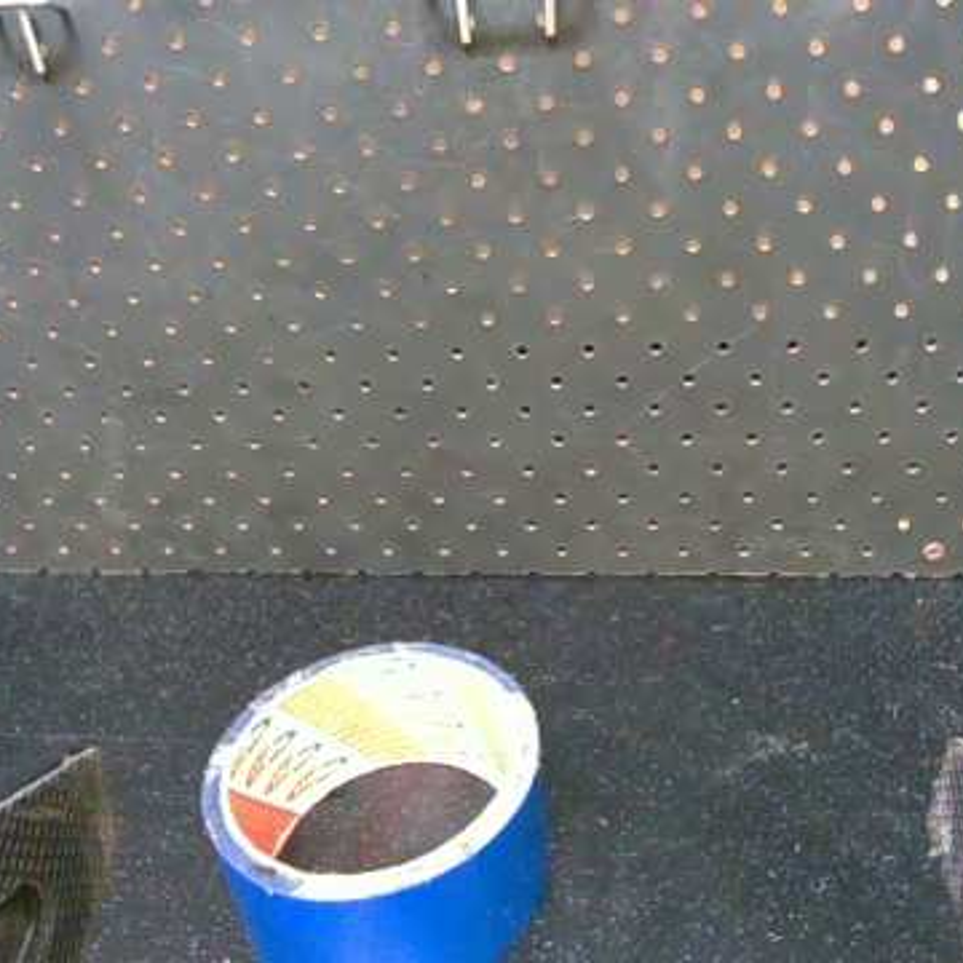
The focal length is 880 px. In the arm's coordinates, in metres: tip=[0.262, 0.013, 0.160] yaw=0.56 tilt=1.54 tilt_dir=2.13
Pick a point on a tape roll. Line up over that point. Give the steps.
Tape roll: at (386, 809)
Going straight down, the gripper lands: below the picture
Gap right in the picture ≈ -0.056 m
Gap up in the picture ≈ 0.124 m
Picture right, in the arm's axes = (cos(yaw), sin(yaw)) = (cos(0.56), sin(0.56)) = (0.847, 0.531)
Picture up, in the arm's axes = (-sin(yaw), cos(yaw)) = (-0.531, 0.847)
Move = gap right × picture right + gap up × picture up = -0.056 × (0.847, 0.531) + 0.124 × (-0.531, 0.847) = (-0.113, 0.075) m
New position = tip + move = (0.262, 0.013) + (-0.113, 0.075) = (0.149, 0.088) m
Length of the move = √((-0.113)² + 0.075²) = 0.136 m
Lined up already (within 0.02 m)? 0.136 ≥ 0.02, so no
